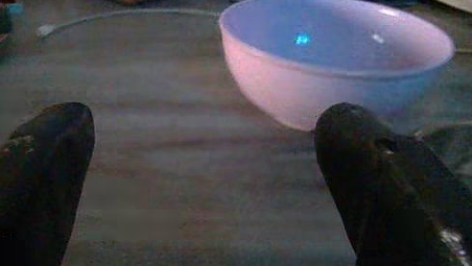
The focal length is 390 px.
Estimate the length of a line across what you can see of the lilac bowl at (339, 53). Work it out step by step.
True span ≈ 13.2 cm
Endpoints: (231, 72), (448, 36)
Apparent span = √((448 - 231)² + (72 - 36)²) = 220 px
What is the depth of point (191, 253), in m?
0.174
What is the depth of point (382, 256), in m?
0.070
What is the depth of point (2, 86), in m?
0.298
